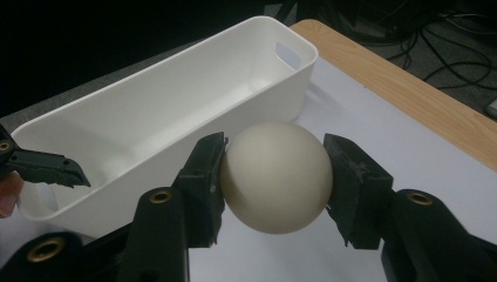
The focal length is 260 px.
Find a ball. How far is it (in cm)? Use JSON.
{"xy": [276, 179], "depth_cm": 7.9}
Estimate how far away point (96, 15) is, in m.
1.005
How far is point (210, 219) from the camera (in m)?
0.074
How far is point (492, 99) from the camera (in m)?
1.164
